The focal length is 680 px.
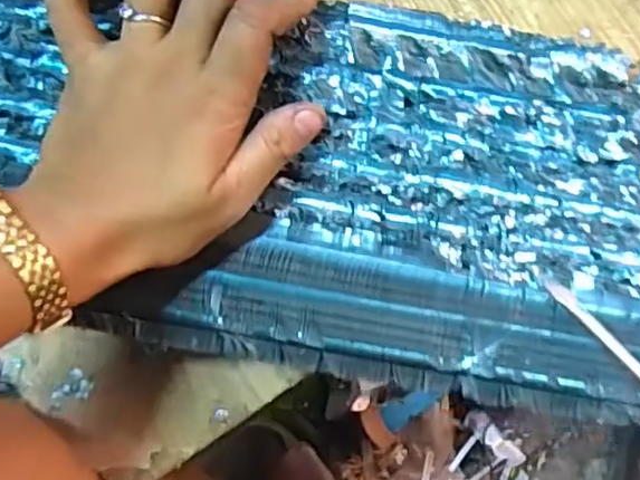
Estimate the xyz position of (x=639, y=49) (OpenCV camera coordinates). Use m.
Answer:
(0.153, -0.092, 0.302)

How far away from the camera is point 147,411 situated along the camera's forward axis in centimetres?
37.6

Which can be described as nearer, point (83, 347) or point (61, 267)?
point (61, 267)

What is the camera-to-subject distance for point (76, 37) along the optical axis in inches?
12.36

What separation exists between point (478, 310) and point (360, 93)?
11.3 centimetres

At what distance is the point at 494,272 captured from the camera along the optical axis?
0.30 metres

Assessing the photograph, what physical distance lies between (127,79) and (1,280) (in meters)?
0.09

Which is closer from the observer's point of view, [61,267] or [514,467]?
[61,267]

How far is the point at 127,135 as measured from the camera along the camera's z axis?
299mm

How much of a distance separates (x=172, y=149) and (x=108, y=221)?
1.47 inches

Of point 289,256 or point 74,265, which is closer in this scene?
point 74,265

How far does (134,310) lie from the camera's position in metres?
0.34

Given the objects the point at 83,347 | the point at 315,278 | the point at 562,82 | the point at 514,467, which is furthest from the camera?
the point at 514,467

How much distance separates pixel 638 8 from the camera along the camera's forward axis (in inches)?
11.92

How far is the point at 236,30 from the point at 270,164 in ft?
0.18

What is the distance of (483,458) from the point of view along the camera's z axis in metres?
0.62

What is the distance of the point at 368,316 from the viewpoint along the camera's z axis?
1.027 ft

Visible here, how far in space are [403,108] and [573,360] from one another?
138 millimetres

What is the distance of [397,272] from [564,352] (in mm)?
85

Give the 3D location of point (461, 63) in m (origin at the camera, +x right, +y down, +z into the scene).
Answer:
(0.065, -0.080, 0.301)

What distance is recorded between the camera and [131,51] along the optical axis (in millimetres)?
306

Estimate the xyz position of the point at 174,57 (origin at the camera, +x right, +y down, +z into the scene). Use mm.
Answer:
(-56, -75, 301)

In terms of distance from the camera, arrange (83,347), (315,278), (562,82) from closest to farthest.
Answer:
(562,82), (315,278), (83,347)
